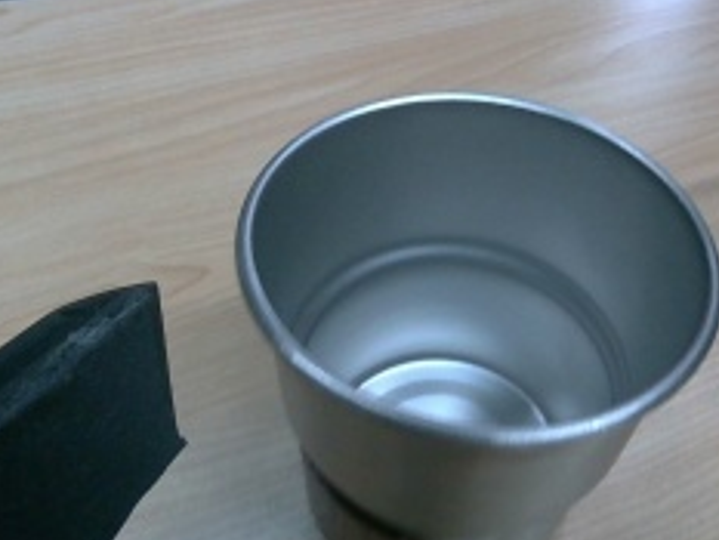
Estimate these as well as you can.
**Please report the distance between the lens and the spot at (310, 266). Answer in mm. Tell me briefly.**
Close to 138 millimetres.

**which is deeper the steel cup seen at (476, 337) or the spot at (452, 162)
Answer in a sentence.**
It would be the steel cup seen at (476, 337).

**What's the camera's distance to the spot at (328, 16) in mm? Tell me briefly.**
320 millimetres or so.

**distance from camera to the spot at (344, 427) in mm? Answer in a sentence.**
It's about 95 millimetres away.

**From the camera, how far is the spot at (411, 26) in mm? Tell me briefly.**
315 millimetres or so.

